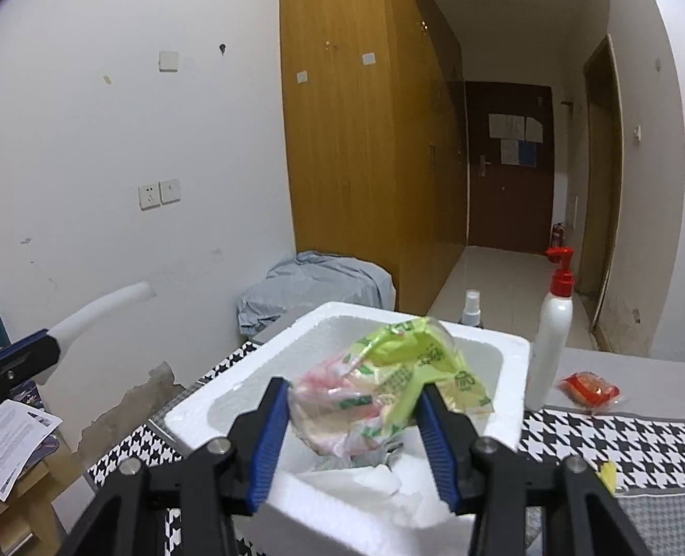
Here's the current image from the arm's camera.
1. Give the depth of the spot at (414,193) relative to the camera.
161 centimeters
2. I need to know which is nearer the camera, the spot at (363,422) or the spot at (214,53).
the spot at (363,422)
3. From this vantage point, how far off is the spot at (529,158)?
298 centimeters
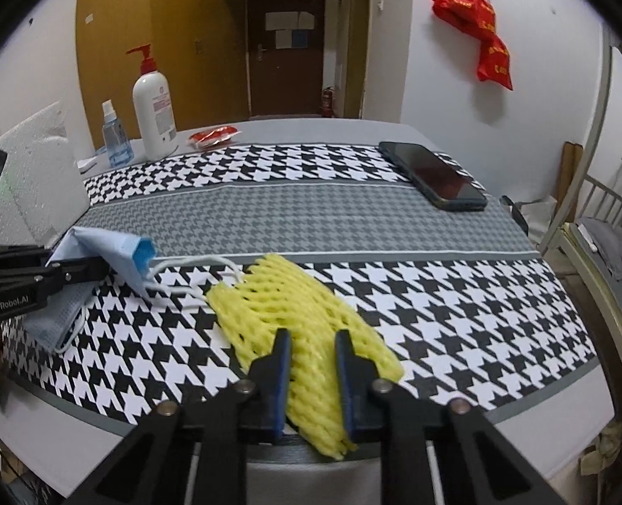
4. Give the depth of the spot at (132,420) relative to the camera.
9 centimeters
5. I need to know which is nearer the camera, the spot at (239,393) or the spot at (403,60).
the spot at (239,393)
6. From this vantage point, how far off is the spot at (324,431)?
9 centimeters
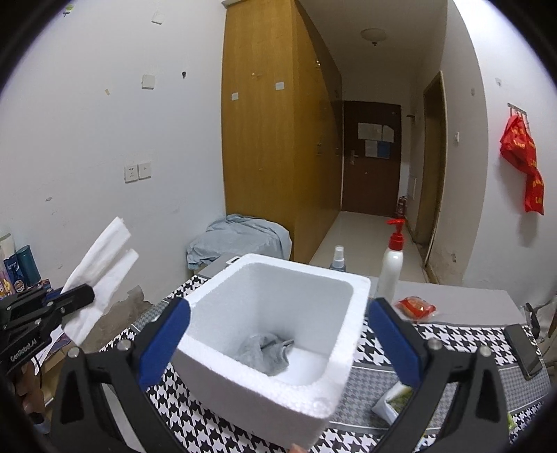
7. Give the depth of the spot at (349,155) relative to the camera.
346 centimeters
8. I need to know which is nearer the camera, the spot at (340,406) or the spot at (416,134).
the spot at (340,406)
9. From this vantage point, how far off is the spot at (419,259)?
209 centimeters
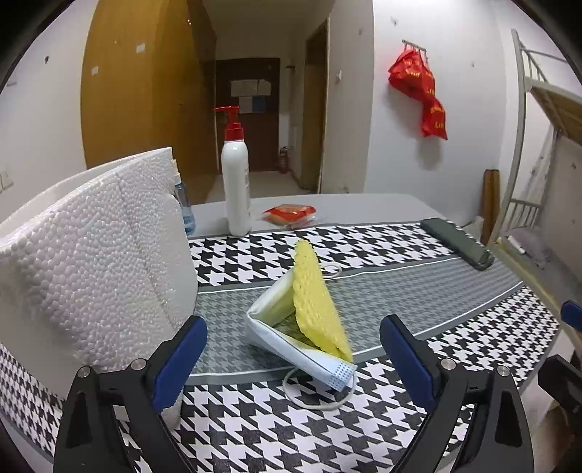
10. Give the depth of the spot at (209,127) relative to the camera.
265 centimeters
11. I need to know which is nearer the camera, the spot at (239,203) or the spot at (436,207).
the spot at (239,203)
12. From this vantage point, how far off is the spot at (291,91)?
282 centimeters
